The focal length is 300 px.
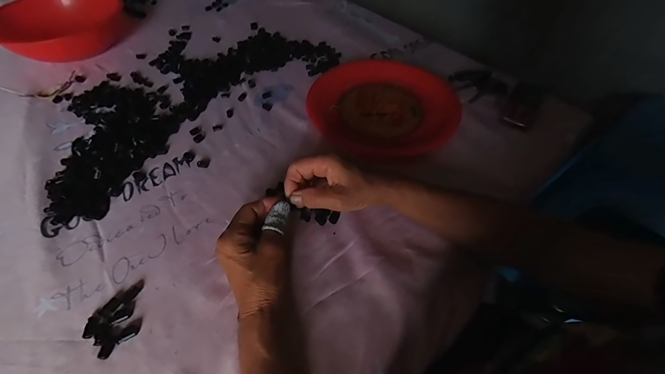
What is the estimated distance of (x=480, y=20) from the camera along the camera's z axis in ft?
2.958

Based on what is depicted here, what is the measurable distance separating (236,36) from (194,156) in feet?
1.239

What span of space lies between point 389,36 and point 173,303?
27.57 inches

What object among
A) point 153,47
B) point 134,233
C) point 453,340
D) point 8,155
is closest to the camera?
point 453,340

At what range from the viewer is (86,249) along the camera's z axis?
14.90 inches

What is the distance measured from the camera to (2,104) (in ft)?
1.794

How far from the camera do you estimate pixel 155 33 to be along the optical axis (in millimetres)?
702

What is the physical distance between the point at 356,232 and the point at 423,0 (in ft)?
2.646

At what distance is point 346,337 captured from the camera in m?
0.315

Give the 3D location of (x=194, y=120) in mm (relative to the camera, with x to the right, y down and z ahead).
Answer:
(-243, -116, 527)

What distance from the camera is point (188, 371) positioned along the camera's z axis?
29.9 cm

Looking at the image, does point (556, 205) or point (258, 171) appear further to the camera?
point (556, 205)

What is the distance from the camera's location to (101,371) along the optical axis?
0.298 metres

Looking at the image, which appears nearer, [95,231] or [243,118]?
[95,231]

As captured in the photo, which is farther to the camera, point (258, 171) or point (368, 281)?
point (258, 171)

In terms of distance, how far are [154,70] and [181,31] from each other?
0.532 feet

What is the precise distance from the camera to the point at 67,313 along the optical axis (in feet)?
1.090

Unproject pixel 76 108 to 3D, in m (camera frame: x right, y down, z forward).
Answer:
(-0.460, -0.141, 0.539)

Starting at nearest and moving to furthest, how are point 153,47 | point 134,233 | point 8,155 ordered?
point 134,233 → point 8,155 → point 153,47

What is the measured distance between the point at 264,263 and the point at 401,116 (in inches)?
14.67

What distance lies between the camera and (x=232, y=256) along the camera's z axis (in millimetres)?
302

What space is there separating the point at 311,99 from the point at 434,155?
232 mm

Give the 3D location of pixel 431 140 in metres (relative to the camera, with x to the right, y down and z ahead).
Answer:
(0.164, -0.076, 0.495)
